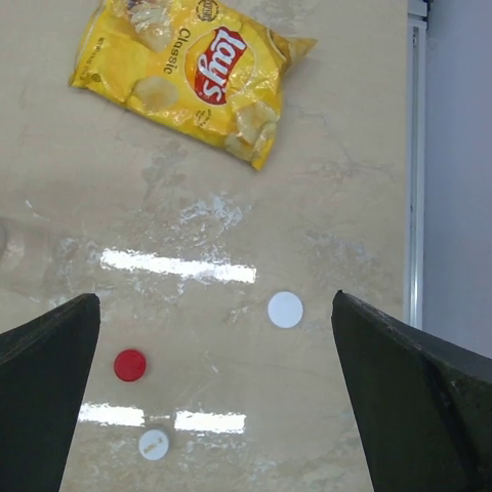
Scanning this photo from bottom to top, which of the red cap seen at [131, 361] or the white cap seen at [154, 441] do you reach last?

the red cap

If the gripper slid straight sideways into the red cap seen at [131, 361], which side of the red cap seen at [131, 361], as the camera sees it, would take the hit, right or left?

right

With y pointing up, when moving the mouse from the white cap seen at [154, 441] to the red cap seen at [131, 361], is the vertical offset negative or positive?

positive

